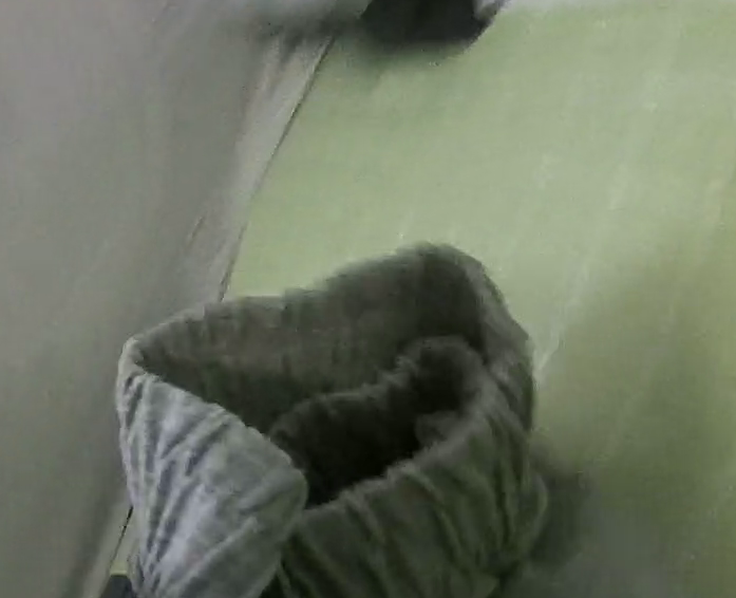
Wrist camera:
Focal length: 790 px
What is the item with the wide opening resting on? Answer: It is resting on a light green surface.
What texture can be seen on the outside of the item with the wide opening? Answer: Wrinkled, ridged folds
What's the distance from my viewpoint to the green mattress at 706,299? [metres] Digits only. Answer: 0.214
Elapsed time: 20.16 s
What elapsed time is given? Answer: The elapsed time is 20.16 s.
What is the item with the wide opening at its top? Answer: A piece of grey fabric
